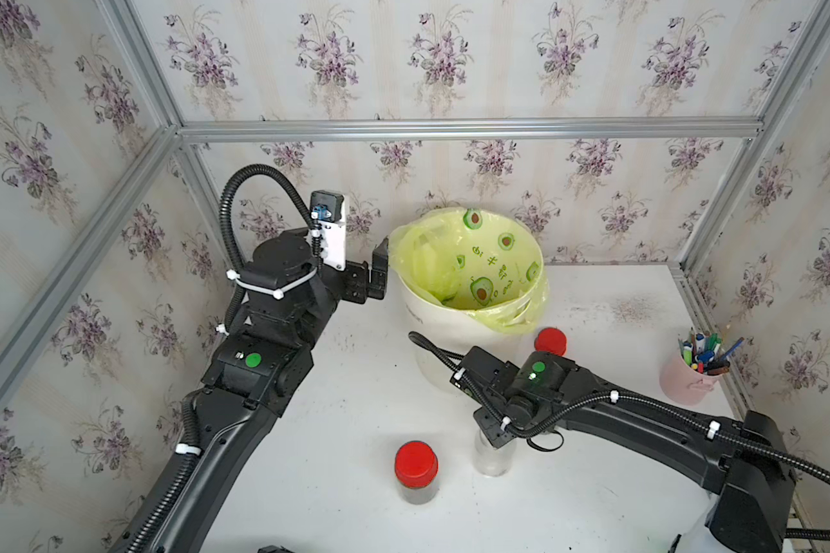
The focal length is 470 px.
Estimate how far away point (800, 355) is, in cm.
91.9
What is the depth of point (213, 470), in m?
0.416
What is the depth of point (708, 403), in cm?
98.4
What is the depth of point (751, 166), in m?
1.029
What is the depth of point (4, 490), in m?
0.606
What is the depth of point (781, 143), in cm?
95.7
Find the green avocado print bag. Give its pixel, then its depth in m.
(489, 266), 0.957 m
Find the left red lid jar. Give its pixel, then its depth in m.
(416, 463), 0.772 m
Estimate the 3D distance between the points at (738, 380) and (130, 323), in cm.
126.8
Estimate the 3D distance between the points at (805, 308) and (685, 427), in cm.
63.2
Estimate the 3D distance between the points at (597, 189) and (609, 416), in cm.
75.6
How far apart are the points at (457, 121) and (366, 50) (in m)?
0.219
